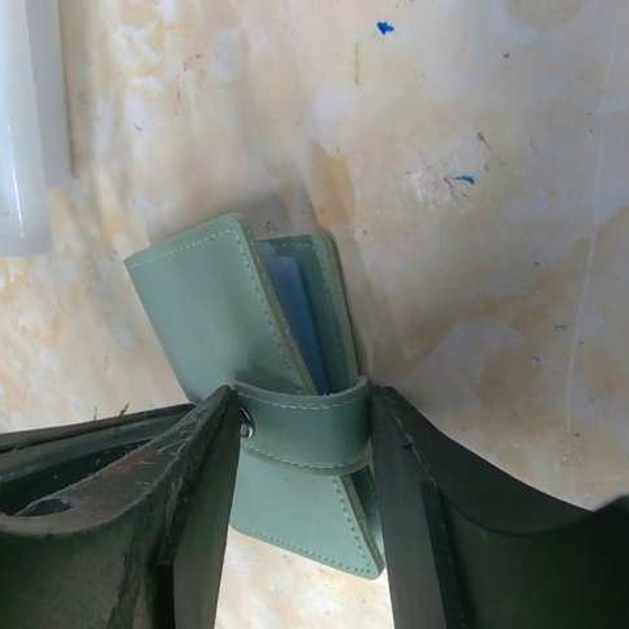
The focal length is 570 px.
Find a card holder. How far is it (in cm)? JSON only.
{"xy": [304, 494], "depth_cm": 15.7}
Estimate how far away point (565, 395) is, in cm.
11.8
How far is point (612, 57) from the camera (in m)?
0.091
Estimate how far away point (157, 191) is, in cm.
18.4
